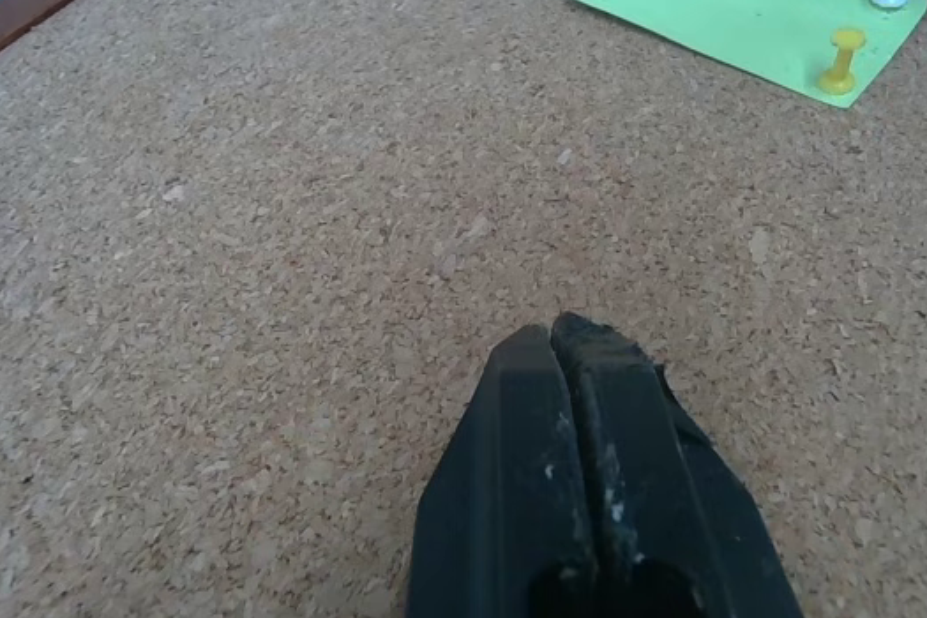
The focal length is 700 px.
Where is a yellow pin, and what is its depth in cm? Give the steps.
Location: (837, 80)
Endpoints: (833, 94), (853, 28)
Apparent span = sqrt((853 - 833)**2 + (94 - 28)**2) = 69 px
Real span ~ 1.4 cm
Distance = focal length * real span / apparent span = 700 * 1.4 / 69 = 14.2 cm
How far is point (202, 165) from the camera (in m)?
0.145
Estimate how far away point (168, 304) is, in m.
0.121
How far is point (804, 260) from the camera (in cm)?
11.9
